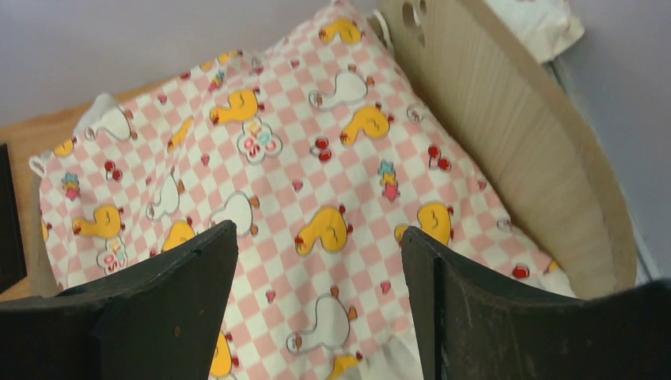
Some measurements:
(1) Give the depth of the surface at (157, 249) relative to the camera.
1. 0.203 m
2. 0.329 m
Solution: 2.
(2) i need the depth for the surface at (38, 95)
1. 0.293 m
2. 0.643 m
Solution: 2.
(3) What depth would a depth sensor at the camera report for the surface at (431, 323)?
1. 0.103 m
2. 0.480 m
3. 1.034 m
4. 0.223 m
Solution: 1.
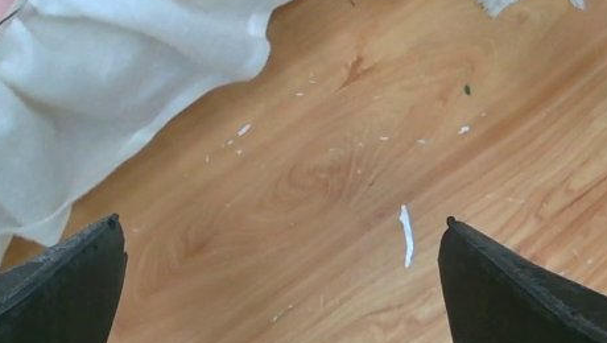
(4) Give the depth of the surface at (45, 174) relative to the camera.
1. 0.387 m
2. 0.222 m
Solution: 2.
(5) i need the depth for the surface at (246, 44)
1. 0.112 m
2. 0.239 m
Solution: 2.
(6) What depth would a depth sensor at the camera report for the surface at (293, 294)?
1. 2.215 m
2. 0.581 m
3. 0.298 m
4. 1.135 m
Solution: 3.
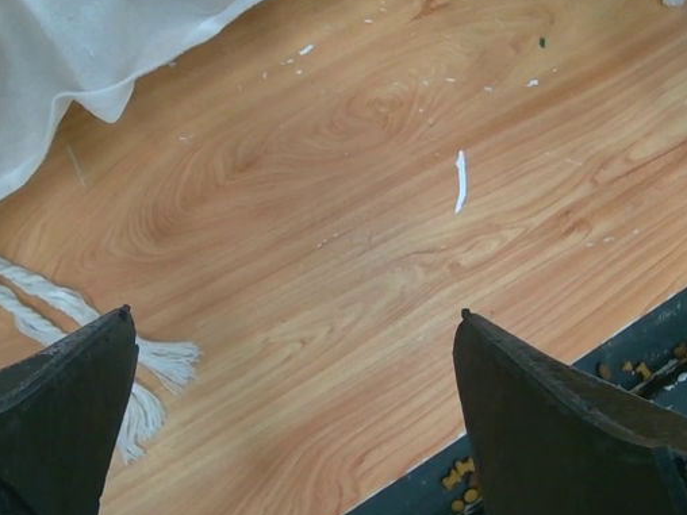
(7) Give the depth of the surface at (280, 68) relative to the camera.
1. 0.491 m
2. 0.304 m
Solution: 2.
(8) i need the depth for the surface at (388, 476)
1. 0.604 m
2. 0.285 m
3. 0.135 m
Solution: 2.
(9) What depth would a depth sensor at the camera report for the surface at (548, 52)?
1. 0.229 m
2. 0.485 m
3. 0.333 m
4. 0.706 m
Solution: 3.
